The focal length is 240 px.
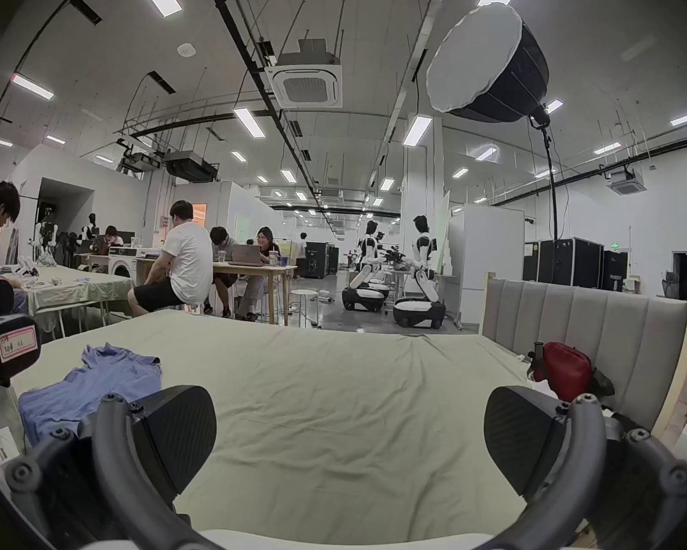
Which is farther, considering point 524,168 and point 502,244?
point 524,168

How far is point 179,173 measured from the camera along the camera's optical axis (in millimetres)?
5680

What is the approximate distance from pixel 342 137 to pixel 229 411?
7.84 m

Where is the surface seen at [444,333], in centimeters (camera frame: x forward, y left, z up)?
(282.2, -126.5, -74.5)

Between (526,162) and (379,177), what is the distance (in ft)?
17.19

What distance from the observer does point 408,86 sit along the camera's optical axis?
3.50m

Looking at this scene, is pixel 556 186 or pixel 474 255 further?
pixel 556 186

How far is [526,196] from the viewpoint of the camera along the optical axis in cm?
641.9

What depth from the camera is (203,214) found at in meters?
6.62

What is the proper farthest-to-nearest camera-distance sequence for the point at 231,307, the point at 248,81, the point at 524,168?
the point at 524,168
the point at 248,81
the point at 231,307

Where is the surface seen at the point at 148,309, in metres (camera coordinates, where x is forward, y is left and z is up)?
(1.468, 1.509, -0.277)

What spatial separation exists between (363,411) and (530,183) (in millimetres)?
8819

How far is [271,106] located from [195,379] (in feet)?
15.15

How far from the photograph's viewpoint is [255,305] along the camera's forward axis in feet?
8.64

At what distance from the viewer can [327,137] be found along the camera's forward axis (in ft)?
22.52

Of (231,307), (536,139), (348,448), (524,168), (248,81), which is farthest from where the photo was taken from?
(524,168)

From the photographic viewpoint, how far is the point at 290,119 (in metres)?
6.26

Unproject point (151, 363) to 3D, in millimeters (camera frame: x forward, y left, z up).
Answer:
(595, 628, -291)

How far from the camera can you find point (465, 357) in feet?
3.06

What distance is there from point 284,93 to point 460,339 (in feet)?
12.22

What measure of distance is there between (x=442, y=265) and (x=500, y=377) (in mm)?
3112

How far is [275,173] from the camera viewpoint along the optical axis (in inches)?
314.59

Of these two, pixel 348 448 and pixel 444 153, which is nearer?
pixel 348 448
